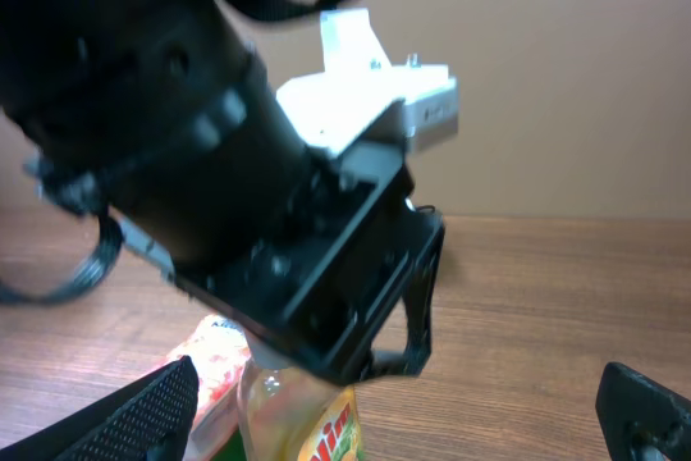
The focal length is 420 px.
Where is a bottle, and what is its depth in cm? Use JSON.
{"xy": [297, 416], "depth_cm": 17.7}
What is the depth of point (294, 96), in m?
0.170
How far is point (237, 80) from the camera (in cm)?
10.3
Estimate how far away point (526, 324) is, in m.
0.399
